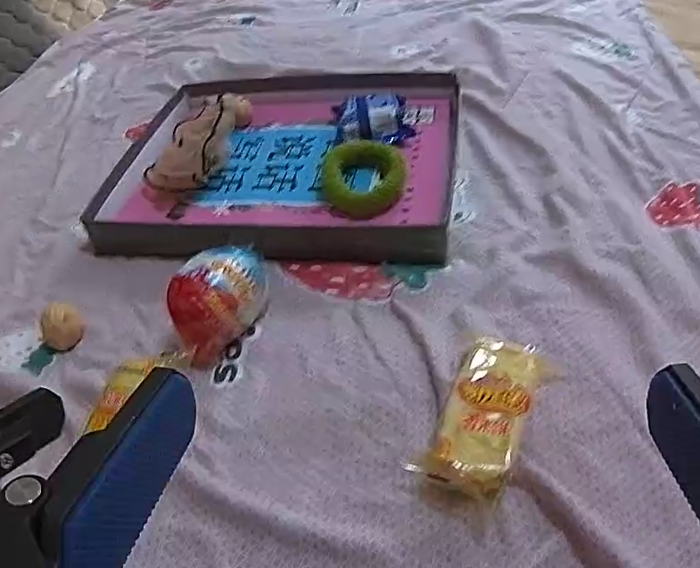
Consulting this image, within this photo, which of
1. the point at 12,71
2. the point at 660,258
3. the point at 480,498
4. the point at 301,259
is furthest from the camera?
the point at 12,71

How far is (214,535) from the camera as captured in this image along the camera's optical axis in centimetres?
24.8

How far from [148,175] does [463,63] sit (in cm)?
35.2

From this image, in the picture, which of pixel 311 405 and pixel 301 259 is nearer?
pixel 311 405

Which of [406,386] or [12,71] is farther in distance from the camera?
[12,71]

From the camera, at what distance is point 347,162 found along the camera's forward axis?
44.9 cm

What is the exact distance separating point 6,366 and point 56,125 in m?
0.39

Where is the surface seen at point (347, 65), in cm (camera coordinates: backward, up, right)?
(-58.7, 24.6, -0.7)

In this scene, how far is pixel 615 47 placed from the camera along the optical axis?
0.56 meters

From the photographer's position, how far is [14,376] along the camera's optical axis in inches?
13.10

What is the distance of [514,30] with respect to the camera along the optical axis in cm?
60.3

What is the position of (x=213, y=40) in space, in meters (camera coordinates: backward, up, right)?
(-0.702, 0.334, -0.202)

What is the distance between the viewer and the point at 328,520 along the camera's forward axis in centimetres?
24.9

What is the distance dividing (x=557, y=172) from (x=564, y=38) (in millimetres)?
287

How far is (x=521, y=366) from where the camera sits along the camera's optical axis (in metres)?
0.27

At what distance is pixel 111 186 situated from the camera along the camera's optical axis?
0.46m

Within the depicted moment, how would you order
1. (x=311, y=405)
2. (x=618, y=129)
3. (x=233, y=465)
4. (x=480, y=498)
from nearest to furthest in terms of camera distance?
(x=480, y=498) < (x=233, y=465) < (x=311, y=405) < (x=618, y=129)

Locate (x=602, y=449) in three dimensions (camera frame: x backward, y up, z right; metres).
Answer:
(-0.247, -0.087, 0.123)

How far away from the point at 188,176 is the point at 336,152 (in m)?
0.13

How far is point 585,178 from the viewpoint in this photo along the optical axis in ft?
1.33

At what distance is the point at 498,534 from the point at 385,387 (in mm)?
103

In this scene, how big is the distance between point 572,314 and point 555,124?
23.1 cm

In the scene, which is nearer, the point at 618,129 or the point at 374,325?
the point at 374,325
